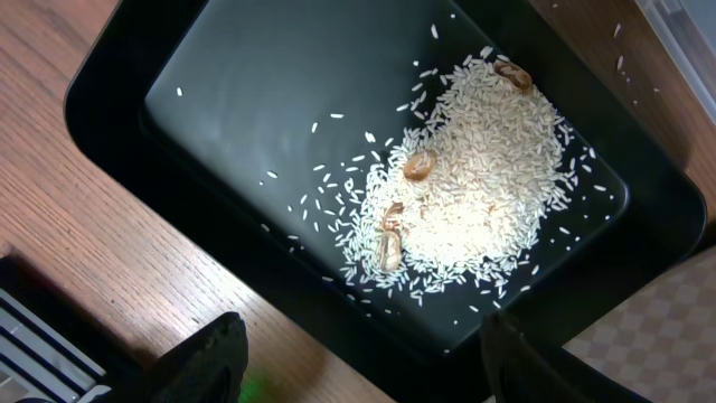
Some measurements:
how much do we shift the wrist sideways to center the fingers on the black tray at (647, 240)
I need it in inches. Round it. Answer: 6 in to the right.
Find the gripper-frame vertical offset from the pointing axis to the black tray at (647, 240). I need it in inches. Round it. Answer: 1 in down.
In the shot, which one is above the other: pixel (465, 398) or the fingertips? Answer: The fingertips.
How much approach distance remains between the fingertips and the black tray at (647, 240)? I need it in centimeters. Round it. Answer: 9 cm.
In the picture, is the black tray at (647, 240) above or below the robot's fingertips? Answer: Above.
